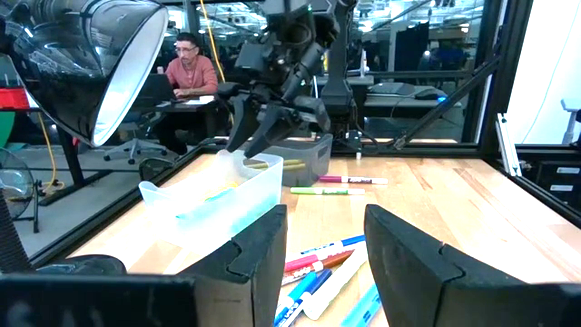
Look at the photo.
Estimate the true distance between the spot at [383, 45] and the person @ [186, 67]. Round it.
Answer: 7 feet
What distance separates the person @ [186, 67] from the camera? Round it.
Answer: 8 feet
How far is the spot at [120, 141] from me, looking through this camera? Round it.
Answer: 12 feet
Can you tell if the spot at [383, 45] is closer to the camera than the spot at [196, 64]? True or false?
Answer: false
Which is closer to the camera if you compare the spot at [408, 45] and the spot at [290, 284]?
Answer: the spot at [290, 284]
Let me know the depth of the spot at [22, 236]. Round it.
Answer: 6 feet
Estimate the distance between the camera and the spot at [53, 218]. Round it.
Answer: 7 feet
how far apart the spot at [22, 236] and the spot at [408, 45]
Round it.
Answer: 12 feet
